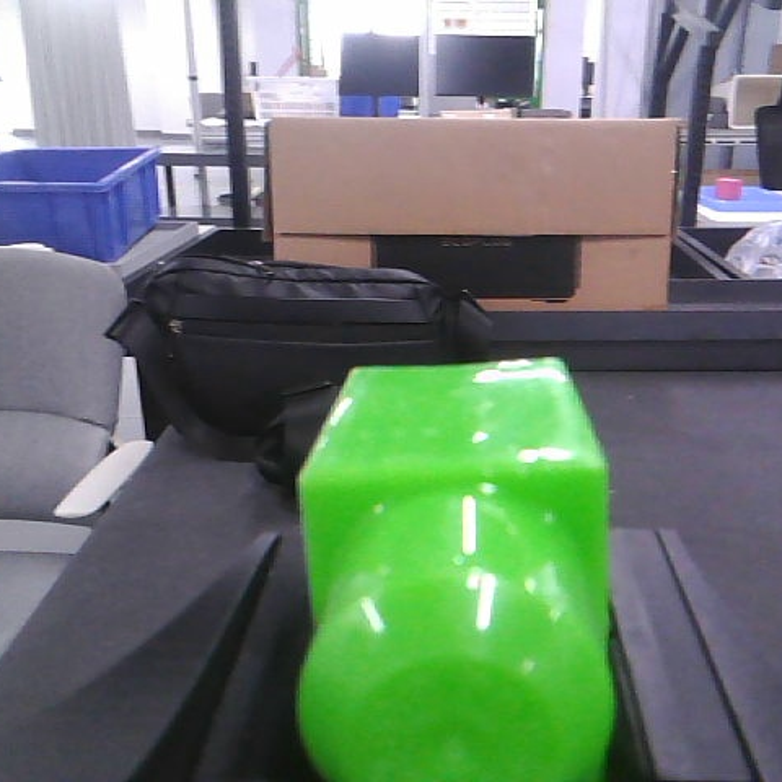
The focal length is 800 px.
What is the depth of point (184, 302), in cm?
75.5
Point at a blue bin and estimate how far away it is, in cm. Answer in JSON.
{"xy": [83, 202], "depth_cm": 141.6}
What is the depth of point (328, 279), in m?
0.790
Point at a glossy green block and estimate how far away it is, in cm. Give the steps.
Pixel: (452, 481)
Edge pixels: (308, 570), (606, 570)
Size in pixels = 606 − 308 = 298 px
True size ≈ 3.3 cm
Distance = focal length × true size / size in pixels = 800 × 3.3 / 298 = 8.9 cm
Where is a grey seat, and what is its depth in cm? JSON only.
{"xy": [36, 367], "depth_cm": 115.4}
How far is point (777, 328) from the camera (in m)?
0.928
